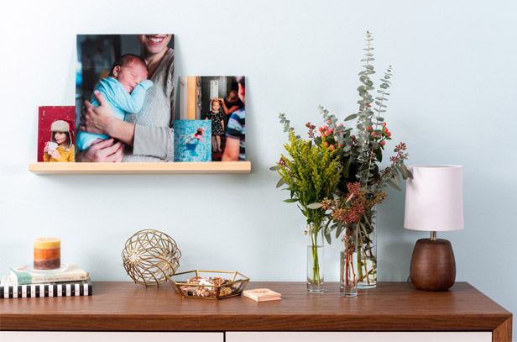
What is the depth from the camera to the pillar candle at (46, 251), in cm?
182.1
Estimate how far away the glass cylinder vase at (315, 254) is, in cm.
183.0
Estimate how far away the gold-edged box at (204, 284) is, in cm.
175.4
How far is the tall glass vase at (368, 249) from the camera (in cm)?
187.4
